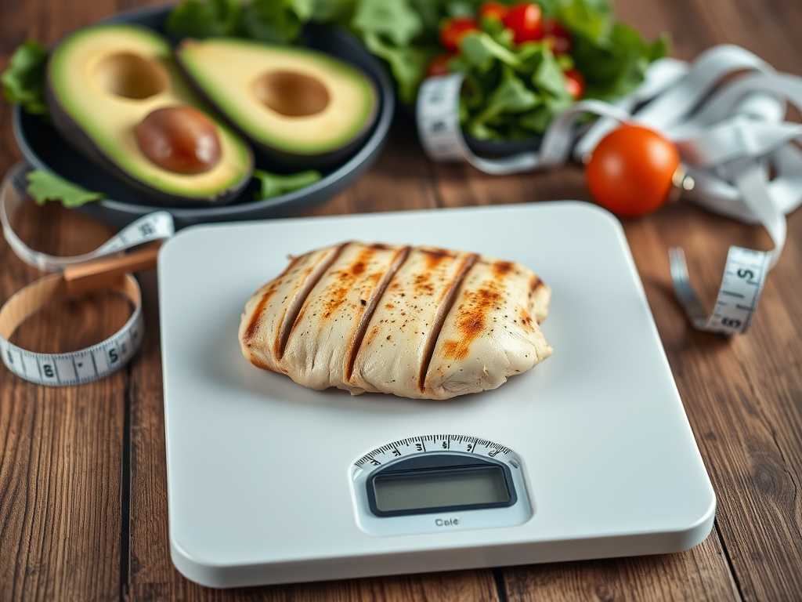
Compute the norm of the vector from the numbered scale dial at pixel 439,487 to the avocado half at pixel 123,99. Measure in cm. Looks like 29.6 cm.
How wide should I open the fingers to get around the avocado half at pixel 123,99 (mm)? Roughly 67 mm.
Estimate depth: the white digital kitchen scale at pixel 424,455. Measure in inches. The camera is 21.9 in from the white digital kitchen scale at pixel 424,455.
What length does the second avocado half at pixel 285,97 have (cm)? around 11.5 cm
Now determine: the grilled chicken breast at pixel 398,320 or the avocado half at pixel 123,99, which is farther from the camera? The avocado half is farther.
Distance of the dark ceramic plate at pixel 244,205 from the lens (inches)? That's 26.9 in.
